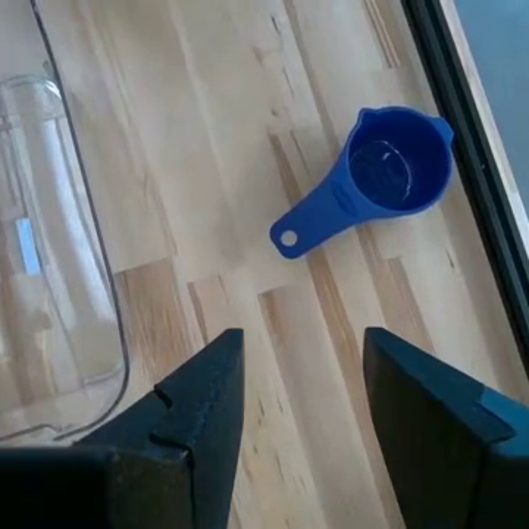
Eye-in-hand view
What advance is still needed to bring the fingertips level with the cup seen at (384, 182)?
273 mm.
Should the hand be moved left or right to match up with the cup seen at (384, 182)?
Right.
